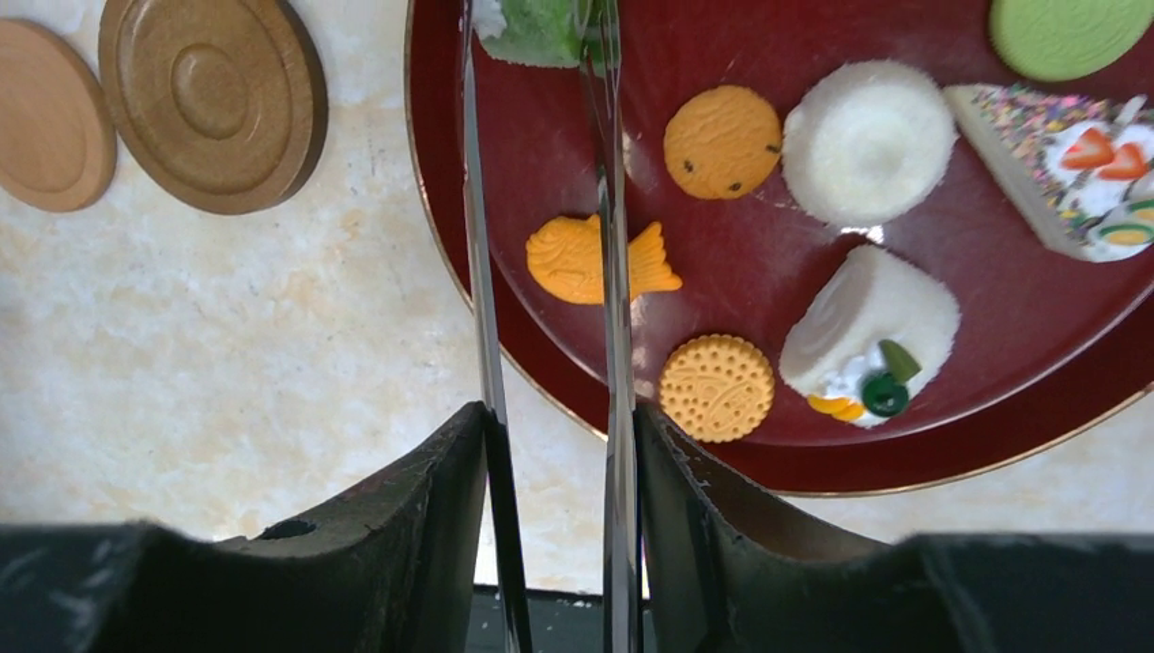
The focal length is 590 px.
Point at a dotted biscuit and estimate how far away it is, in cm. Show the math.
Pixel: (715, 393)
Edges: (677, 349), (757, 423)
Size in pixels = sqrt((757 - 677)**2 + (423 - 349)**2) = 109 px
Actual size ~ 4.7 cm
Depth = focal length * actual size / size in pixels = 590 * 4.7 / 109 = 25.4 cm
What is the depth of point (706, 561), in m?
0.074
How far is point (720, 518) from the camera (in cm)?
7.8
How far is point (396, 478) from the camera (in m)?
0.094
